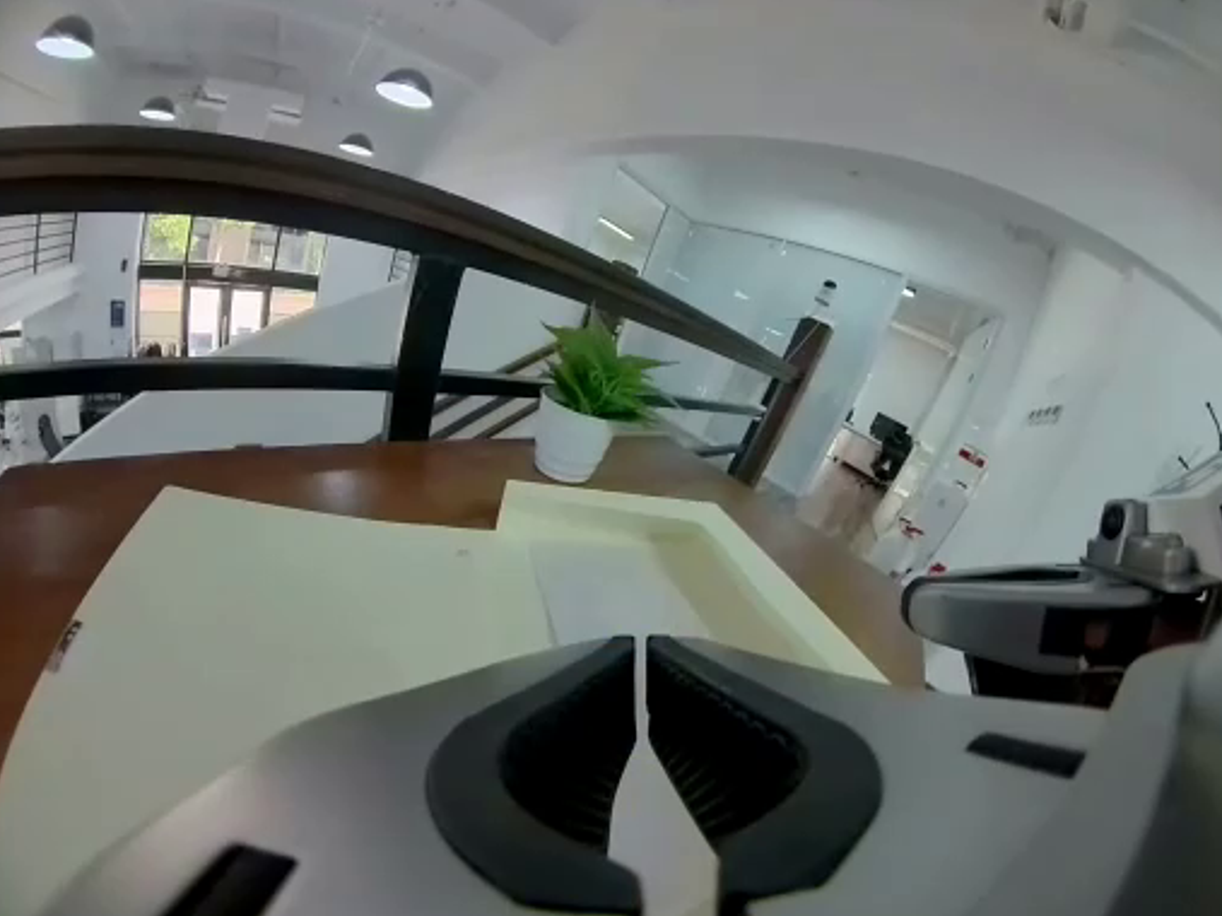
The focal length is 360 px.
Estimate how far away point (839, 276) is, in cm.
310.4
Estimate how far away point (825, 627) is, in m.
0.258
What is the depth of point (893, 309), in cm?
286.7
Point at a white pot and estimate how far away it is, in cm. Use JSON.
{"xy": [570, 442], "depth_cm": 42.1}
